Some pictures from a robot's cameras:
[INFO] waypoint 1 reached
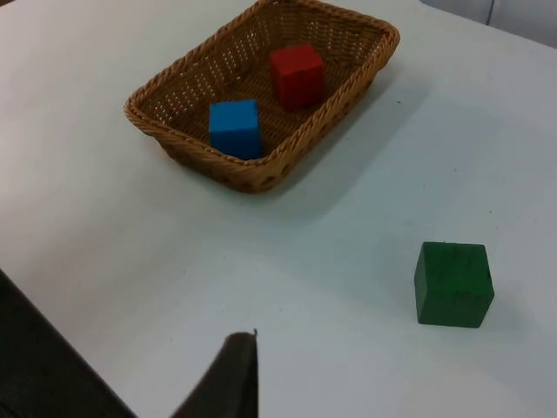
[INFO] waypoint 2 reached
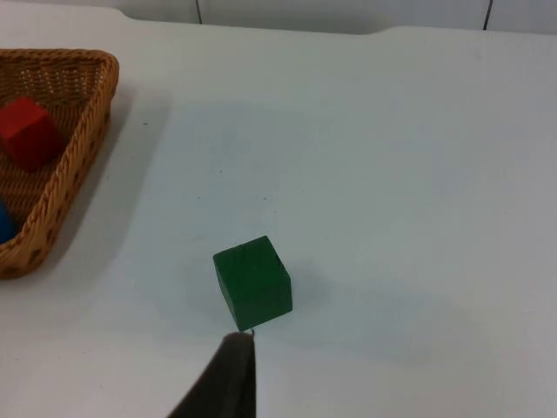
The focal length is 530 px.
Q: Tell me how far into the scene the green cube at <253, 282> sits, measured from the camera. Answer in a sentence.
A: The z-distance from the camera to the green cube at <253, 282> is 406 mm.
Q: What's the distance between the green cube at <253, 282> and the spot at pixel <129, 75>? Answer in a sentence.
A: A straight line from the green cube at <253, 282> to the spot at pixel <129, 75> would be 399 mm long.
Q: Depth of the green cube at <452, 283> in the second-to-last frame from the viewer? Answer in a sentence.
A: The camera is separated from the green cube at <452, 283> in the second-to-last frame by 402 mm.
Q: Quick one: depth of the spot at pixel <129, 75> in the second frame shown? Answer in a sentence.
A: From the lens, the spot at pixel <129, 75> in the second frame shown is about 680 mm away.
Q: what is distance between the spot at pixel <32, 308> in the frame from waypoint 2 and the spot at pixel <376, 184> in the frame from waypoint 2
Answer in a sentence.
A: The distance from the spot at pixel <32, 308> in the frame from waypoint 2 to the spot at pixel <376, 184> in the frame from waypoint 2 is 338 mm.
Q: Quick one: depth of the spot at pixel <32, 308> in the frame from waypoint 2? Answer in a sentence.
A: The spot at pixel <32, 308> in the frame from waypoint 2 has a depth from the camera of 463 mm.
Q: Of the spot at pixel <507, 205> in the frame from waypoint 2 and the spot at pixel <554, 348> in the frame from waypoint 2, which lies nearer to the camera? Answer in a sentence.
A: Looking at the spot at pixel <507, 205> in the frame from waypoint 2 and the spot at pixel <554, 348> in the frame from waypoint 2, what sits nearer the lens is the spot at pixel <554, 348> in the frame from waypoint 2.
